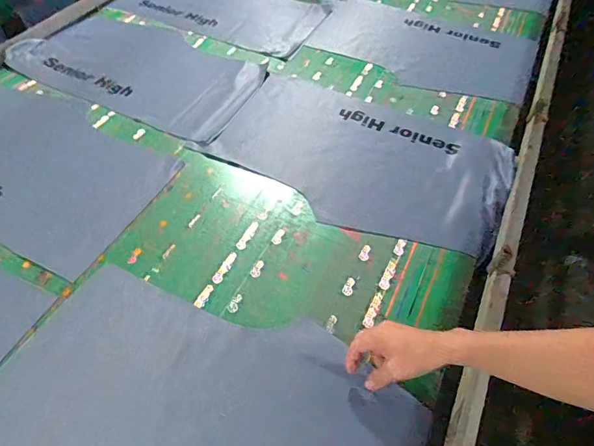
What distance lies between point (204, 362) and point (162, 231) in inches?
10.59

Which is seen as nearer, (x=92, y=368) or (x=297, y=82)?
(x=92, y=368)

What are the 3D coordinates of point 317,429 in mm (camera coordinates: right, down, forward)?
(28, 283, 595)

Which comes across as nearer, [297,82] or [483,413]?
[483,413]

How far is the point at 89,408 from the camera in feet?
1.977

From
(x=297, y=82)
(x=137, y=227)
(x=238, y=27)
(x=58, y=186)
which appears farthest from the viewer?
(x=238, y=27)

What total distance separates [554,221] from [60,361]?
0.824m

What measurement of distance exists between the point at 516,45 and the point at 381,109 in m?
0.565

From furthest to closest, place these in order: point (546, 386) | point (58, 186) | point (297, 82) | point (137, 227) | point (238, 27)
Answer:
point (238, 27) > point (297, 82) > point (58, 186) > point (137, 227) > point (546, 386)

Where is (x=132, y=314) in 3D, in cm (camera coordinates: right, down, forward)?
(-25.5, 14.3, 67.4)

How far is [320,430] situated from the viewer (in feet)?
1.949

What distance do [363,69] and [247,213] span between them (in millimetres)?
574

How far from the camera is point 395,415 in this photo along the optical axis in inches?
23.60

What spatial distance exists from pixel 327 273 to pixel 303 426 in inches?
9.64

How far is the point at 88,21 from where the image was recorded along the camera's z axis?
122.6cm

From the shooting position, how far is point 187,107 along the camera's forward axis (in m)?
1.056

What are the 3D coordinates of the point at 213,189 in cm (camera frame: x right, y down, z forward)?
(-16.5, -6.6, 86.0)

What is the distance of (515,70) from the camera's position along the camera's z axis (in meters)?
1.304

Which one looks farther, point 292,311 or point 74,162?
point 74,162

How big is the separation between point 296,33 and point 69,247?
0.872m

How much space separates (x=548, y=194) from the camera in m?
0.782

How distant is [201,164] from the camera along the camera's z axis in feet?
2.981

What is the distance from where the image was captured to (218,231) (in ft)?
2.614
